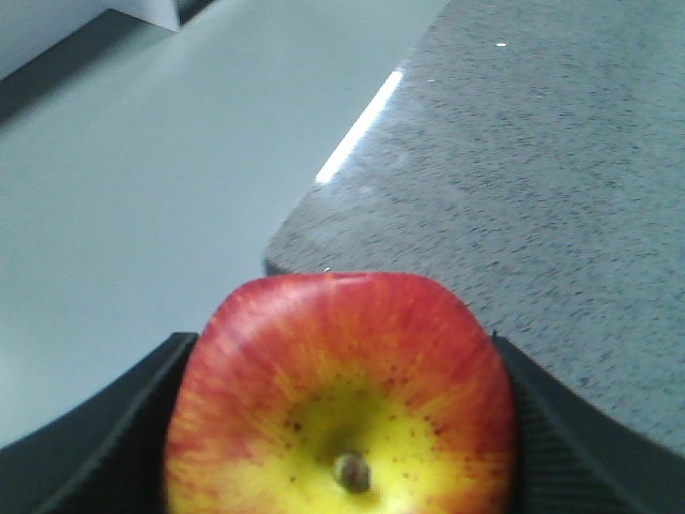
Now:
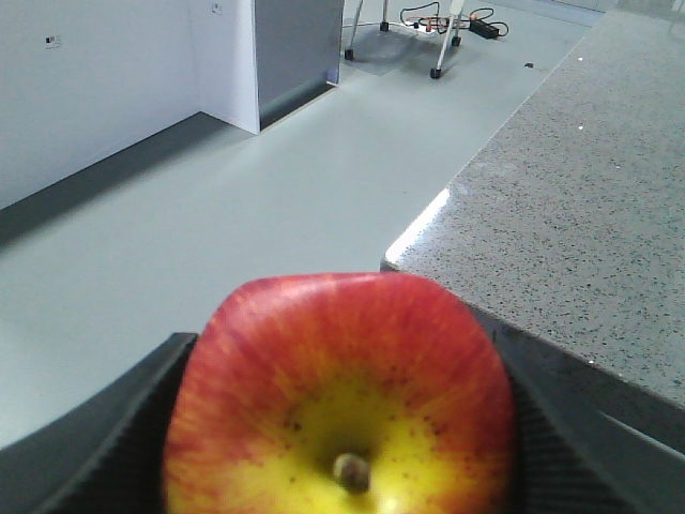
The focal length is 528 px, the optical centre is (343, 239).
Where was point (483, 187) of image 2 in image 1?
[383, 141]
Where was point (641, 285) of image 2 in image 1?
[553, 256]
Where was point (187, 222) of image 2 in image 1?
[110, 145]
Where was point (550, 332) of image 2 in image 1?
hidden
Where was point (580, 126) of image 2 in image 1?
[500, 43]
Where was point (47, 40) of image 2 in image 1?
out of view
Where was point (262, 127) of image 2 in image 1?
[183, 22]
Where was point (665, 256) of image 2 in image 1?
[581, 214]
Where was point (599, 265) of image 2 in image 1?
[509, 234]
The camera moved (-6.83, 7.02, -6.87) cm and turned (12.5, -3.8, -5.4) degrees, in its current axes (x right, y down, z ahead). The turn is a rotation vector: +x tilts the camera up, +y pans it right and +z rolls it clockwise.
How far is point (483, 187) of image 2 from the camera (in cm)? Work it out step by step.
In image 1: (383, 141)
Lens distortion: small
With the camera's turn undone = (383, 141) rotated by (-12.5, 3.8, 5.4) degrees = (421, 263)
Parallax in y = 263 - 187 = 76 px
Pixels from centre = 263 - 239 = 24 px
Depth = (focal length * move down - pixels from centre * move ahead) / parallax = (528 * 7.02 - 24 * (-6.87)) / 76 = (3706.56 - (-164.88)) / 76 = 3871.44 / 76 = 50.9 cm
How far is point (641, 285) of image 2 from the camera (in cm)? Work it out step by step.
In image 1: (553, 256)
Lens distortion: small
With the camera's turn undone = (553, 256) rotated by (-12.5, 3.8, 5.4) degrees = (595, 399)
Parallax in y = 399 - 285 = 114 px
Pixels from centre = 399 - 239 = 160 px
Depth = (focal length * move down - pixels from centre * move ahead) / parallax = (528 * 7.02 - 160 * (-6.87)) / 114 = (3706.56 - (-1099.2)) / 114 = 4805.76 / 114 = 42.2 cm
